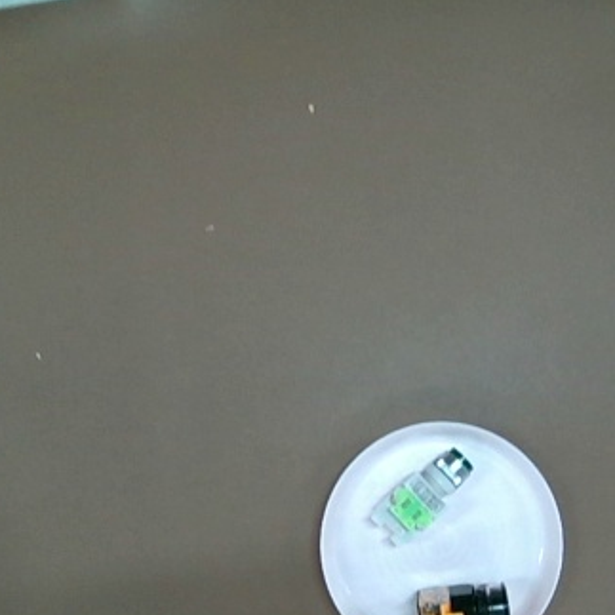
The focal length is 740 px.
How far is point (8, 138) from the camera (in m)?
0.586
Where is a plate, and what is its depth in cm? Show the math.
Location: (495, 534)
Edges: (320, 545), (562, 545)
Size in pixels = 562 - 320 = 242 px
True size ~ 18.5 cm
Depth = focal length * true size / size in pixels = 740 * 18.5 / 242 = 56.6 cm
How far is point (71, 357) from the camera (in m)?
0.574
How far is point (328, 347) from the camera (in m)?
0.583
